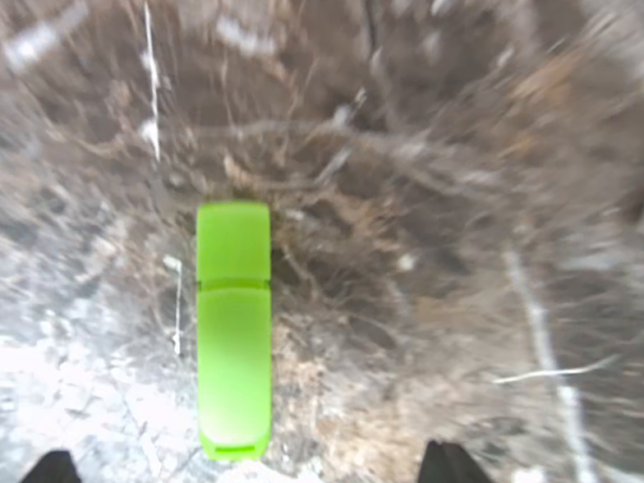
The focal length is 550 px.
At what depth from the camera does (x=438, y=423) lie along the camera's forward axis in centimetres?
16.3

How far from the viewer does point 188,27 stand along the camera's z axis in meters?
0.128

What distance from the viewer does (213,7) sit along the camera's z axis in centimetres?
12.8

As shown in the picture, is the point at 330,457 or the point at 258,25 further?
the point at 330,457

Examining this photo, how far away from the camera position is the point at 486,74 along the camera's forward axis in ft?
0.476

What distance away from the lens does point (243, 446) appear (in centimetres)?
14.5

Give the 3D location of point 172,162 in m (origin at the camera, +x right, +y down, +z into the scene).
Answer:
(-0.038, -0.019, 0.134)

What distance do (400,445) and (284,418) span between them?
33 millimetres

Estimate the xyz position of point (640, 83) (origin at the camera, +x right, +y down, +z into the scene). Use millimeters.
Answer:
(83, -40, 154)

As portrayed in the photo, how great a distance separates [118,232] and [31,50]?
0.154 ft

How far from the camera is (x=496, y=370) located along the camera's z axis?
16.3cm

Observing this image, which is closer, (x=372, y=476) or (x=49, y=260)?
(x=49, y=260)

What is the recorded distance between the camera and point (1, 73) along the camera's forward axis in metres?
0.122

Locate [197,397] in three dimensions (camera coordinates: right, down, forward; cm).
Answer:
(-3.4, 3.7, 14.9)

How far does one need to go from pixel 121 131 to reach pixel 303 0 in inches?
2.16

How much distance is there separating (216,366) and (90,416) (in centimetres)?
3.8

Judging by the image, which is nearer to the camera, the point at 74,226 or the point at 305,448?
the point at 74,226

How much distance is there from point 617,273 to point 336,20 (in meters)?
0.100

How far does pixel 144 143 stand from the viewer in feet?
0.433

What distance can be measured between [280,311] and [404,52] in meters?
0.070

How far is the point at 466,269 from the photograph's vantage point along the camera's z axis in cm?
15.5
